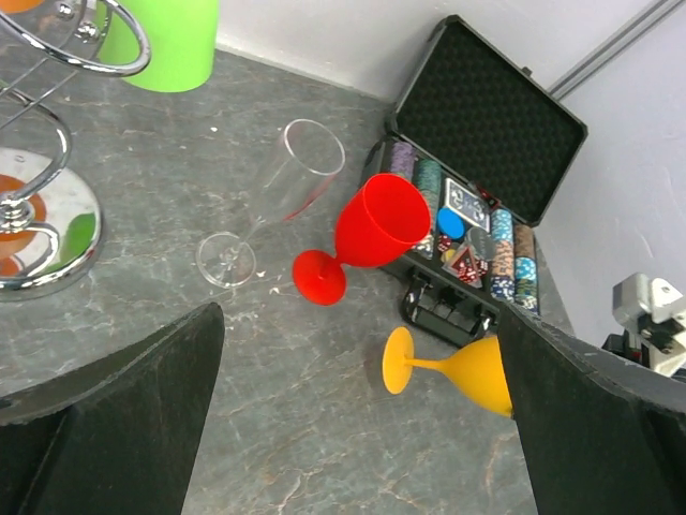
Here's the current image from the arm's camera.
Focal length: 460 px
Tell me the distance from the viewpoint to the spot at 105,461. -> Around 8.3 centimetres.
the depth at the spot at 317,359? -> The depth is 52.5 centimetres.
How far away does the spot at 378,312 sit from the point where this was shot? -> Estimated at 60.2 centimetres.
